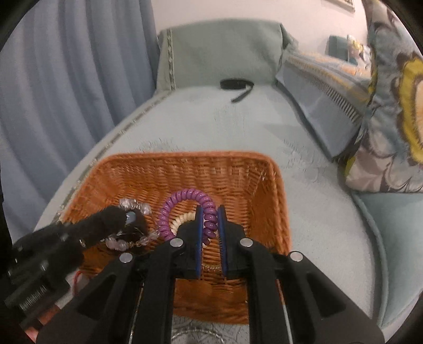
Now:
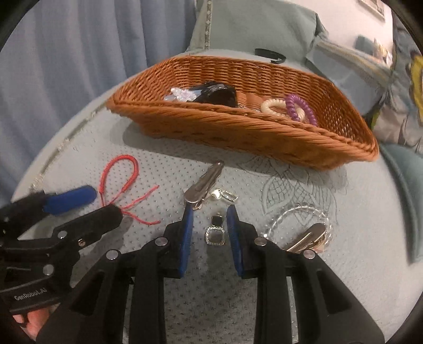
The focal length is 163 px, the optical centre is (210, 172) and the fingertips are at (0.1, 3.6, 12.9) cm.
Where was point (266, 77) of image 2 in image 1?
[190, 172]
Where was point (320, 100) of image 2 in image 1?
[257, 187]
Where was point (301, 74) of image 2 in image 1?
[231, 158]
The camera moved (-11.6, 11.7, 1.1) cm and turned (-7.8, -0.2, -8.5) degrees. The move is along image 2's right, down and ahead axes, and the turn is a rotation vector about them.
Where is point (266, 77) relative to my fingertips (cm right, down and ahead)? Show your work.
Same point in image 1: (190, 172)
Lens distortion: too large to triangulate
Depth ≈ 22.1 cm
Right of the camera ≈ 9.1 cm
Down from the camera ≈ -15.2 cm
Offset = (right, down, depth) − fingertips = (9.1, -15.2, 22.1) − (0.1, 3.6, 12.9) = (9.0, -18.8, 9.2) cm
Between the fingers? no
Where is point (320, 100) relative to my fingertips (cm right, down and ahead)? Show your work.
Same point in image 1: (257, 187)
Lens distortion: too large to triangulate
Depth ≈ 20.2 cm
Right of the camera ≈ 17.9 cm
Down from the camera ≈ -11.6 cm
Offset = (right, down, depth) − fingertips = (17.9, -11.6, 20.2) − (0.1, 3.6, 12.9) = (17.8, -15.2, 7.3) cm
Between the fingers? no
